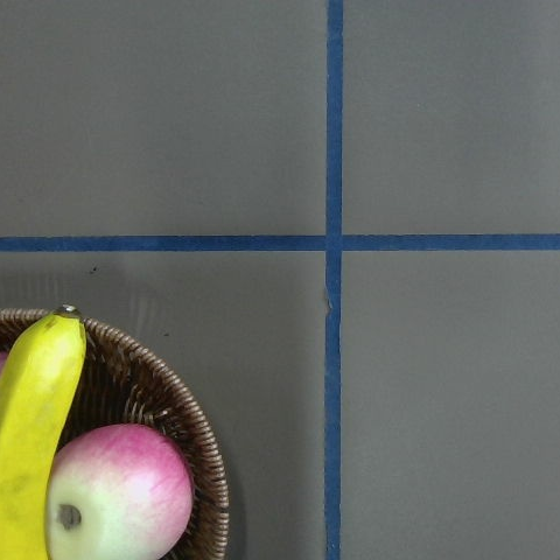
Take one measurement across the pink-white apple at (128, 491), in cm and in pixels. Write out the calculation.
Actual span: about 7.3 cm
Edges: (48, 491), (191, 491)
Apparent span = 191 - 48 = 143 px
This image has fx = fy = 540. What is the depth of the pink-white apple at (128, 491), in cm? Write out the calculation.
Distance = focal length * actual span / apparent span = 540 * 7.3 / 143 = 27.6 cm
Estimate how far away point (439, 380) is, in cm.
34.3
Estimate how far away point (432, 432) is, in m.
0.343
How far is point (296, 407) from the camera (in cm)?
34.9
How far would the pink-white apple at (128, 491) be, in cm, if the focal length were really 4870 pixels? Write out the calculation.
Distance = focal length * actual span / apparent span = 4870 * 7.3 / 143 = 248.6 cm
